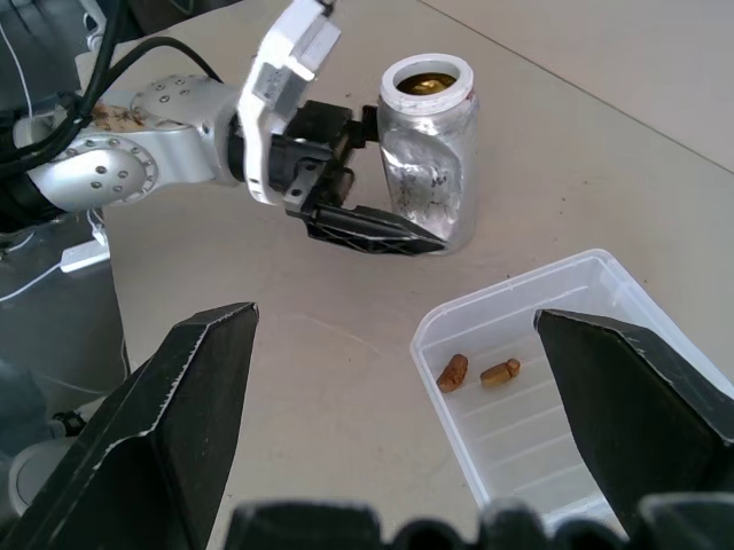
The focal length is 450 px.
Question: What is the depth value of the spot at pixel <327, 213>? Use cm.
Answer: 23.4 centimetres

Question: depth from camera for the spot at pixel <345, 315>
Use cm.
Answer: 28.4 centimetres

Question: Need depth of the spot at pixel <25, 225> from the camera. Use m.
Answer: 0.263 metres

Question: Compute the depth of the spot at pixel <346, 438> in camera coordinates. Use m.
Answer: 0.241 metres

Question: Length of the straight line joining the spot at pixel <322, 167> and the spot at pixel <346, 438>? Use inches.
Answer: 5.6 inches

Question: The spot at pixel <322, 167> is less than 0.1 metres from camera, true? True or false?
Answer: False

